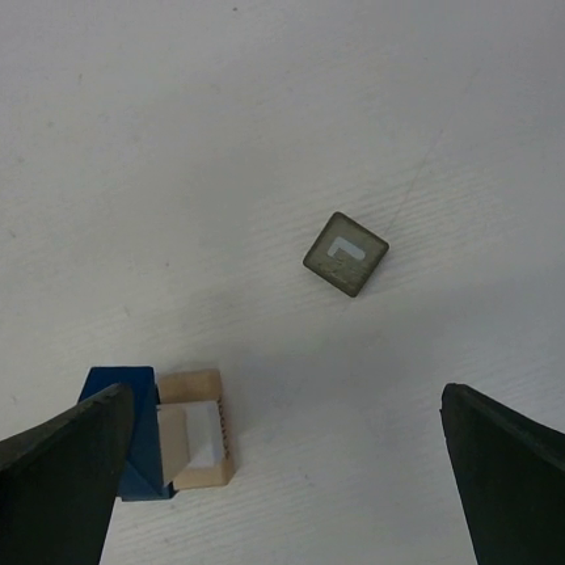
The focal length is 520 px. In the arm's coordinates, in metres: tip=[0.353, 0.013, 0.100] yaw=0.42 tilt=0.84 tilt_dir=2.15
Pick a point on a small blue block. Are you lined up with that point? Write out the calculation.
Small blue block: at (143, 484)
Where the gripper would land, going straight down: (331, 347)
Gap right in the image ~ -0.064 m
Gap up in the image ~ -0.047 m
Image right, in the arm's axes = (cos(yaw), sin(yaw)) = (cos(0.42), sin(0.42)) = (0.913, 0.408)
Image up, in the arm's axes = (-sin(yaw), cos(yaw)) = (-0.408, 0.913)
Move = gap right * image right + gap up * image up = -0.064 * (0.913, 0.408) + (-0.047) * (-0.408, 0.913) = (-0.039, -0.069) m
New position = tip + move = (0.353, 0.013) + (-0.039, -0.069) = (0.314, -0.056) m
Length of the move = sqrt((-0.039)**2 + (-0.069)**2) = 0.079 m
Lined up (within 0.02 m)? 0.079 >= 0.02, so no
